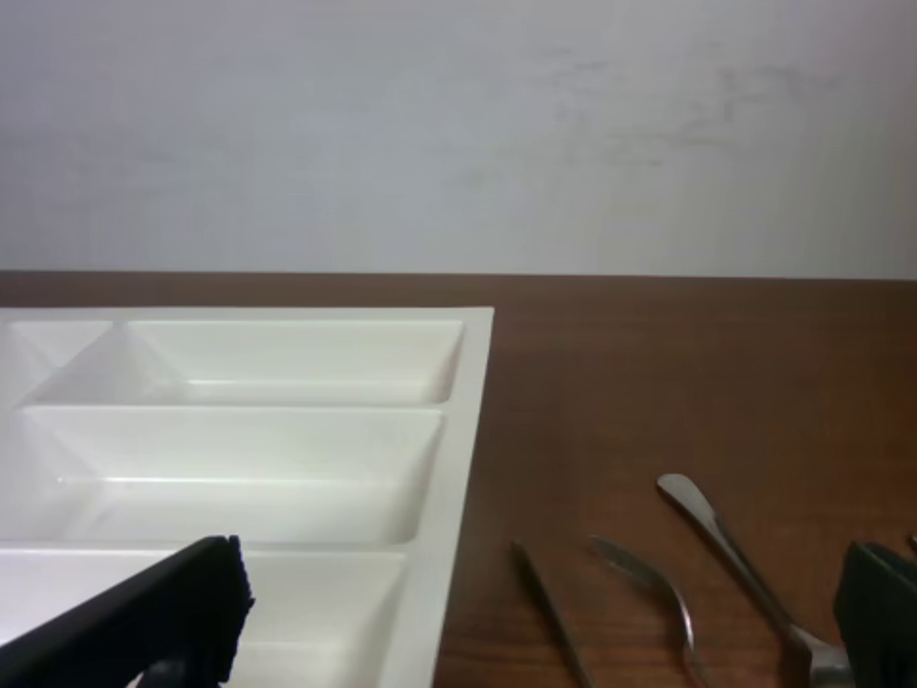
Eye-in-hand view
Query: Is the shiny spoon-like utensil located at (828, 656) sitting left or right of the fingertips?
Result: right
Query: Along the gripper's axis, how far is the shiny spoon-like utensil located at (828, 656) ahead of the jaws? Answer in millimeters. A rough figure will do. Number only.
Result: 110
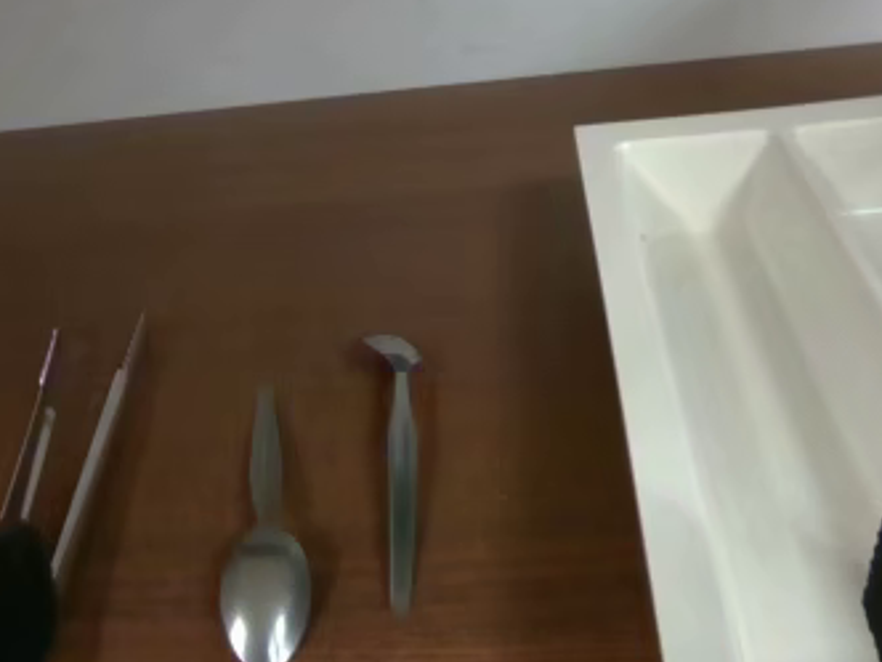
Query: Is the spoon located at (261, 596) sitting left or right of the fingertips?
Result: left
Query: Along the gripper's axis, how far is the spoon located at (261, 596) ahead of the jaws? Answer in millimeters. A rough figure will do. Number only.
Result: 117
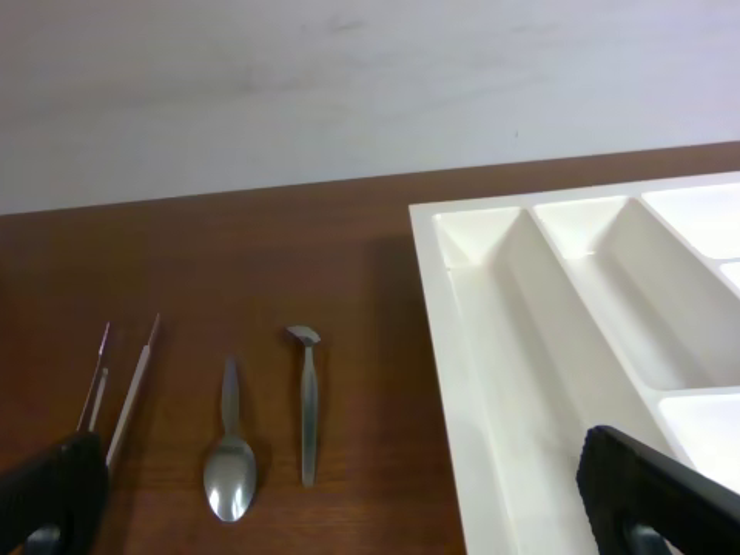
Query: Is the tray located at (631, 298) sitting left or right of the fingertips?
Result: right
Query: Along the gripper's axis, how far is the spoon located at (230, 469) ahead of the jaws? Answer in millimeters. A rough figure will do. Number only.
Result: 122
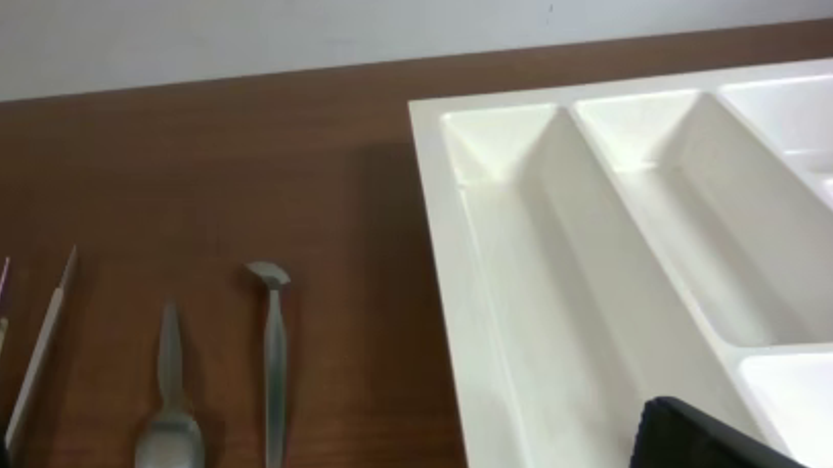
Query: Is the tray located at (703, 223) sitting left or right of the fingertips?
Result: right
Query: Along the gripper's axis, how far is the shiny spoon-like utensil located at (267, 270) ahead of the jaws? Answer in millimeters. A rough figure will do. Number only.
Result: 247
